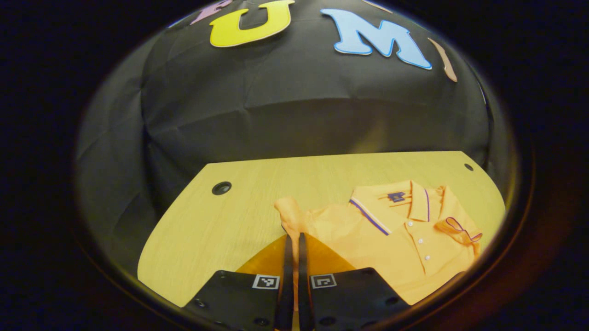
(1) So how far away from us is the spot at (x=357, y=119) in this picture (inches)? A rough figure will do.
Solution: About 15 in.
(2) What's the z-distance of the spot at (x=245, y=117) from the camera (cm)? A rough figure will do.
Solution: About 41 cm.
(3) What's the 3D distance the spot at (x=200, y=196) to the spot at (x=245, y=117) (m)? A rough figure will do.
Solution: About 0.29 m.
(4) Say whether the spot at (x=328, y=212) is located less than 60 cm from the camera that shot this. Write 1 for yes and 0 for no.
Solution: 1
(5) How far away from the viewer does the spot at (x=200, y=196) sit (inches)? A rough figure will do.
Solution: About 13 in.
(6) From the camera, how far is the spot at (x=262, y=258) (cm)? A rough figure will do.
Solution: About 9 cm.
